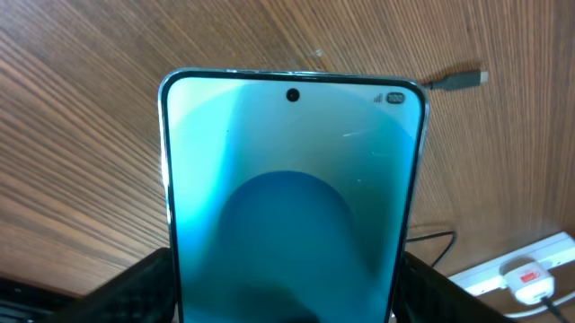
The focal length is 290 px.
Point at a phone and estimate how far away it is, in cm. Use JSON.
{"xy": [292, 144], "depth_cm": 7.2}
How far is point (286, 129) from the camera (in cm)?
7.1
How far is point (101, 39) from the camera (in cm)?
15.9
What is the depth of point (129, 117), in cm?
19.1
